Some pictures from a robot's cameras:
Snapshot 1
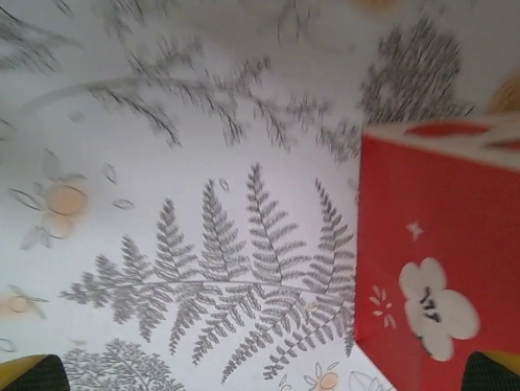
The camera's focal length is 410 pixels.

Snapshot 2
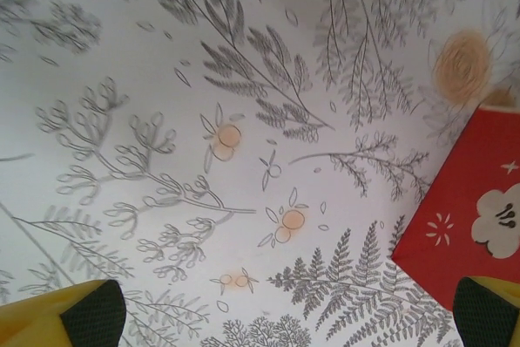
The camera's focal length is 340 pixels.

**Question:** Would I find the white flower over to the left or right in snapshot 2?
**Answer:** right

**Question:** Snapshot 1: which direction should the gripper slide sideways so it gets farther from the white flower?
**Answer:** left

